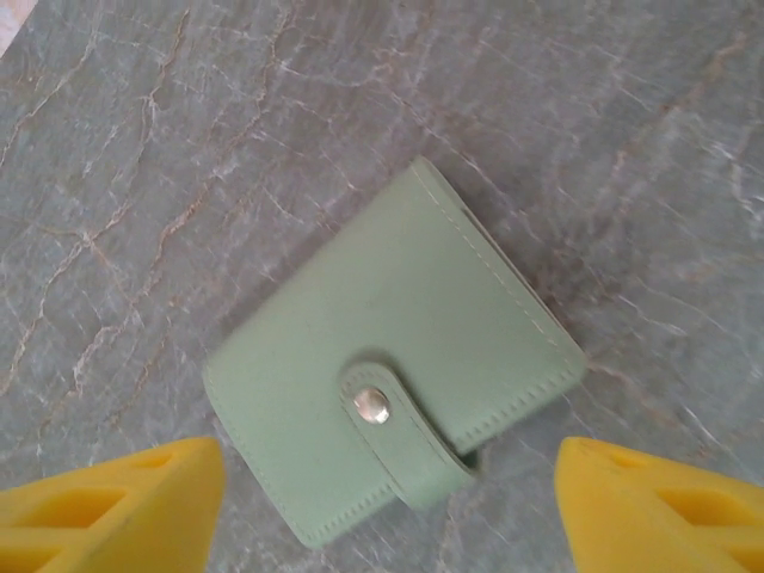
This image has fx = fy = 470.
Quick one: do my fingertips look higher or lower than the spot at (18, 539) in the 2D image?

The fingertips are higher in the 2D image.

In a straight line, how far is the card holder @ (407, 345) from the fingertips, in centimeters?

From the fingertips, the distance to the card holder @ (407, 345) comes to 4.0 cm.

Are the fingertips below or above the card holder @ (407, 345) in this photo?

In the photo, the fingertips are below the card holder @ (407, 345).

